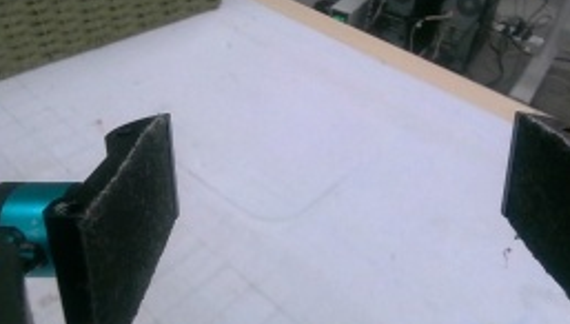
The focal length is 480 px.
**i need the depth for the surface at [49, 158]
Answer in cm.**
32 cm

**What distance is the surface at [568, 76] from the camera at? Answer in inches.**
73 in

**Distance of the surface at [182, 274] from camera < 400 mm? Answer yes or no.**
yes

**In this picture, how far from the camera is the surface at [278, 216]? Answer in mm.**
303 mm

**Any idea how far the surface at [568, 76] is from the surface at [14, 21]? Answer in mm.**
2020 mm

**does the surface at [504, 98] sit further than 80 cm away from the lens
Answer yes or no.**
no

